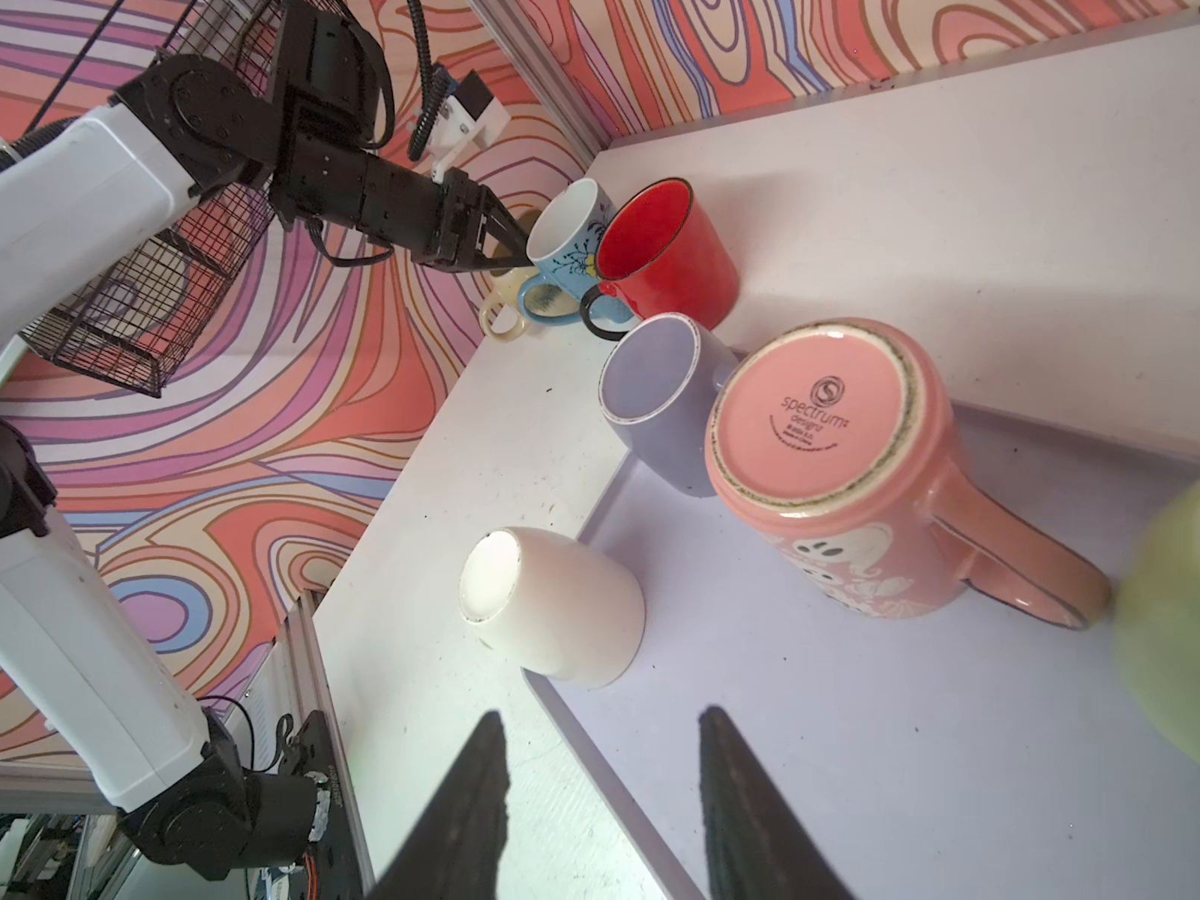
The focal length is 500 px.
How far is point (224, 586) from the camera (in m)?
0.650
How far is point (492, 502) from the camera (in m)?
0.501
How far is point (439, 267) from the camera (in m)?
0.437
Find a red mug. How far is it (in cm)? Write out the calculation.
Position in the image: (664, 264)
Endpoints: (596, 265), (725, 249)
Size in pixels = √((725 - 596)² + (265 - 249)²) = 130 px
Real size ≈ 10.1 cm
Distance = focal length × real size / size in pixels = 500 × 10.1 / 130 = 38.8 cm
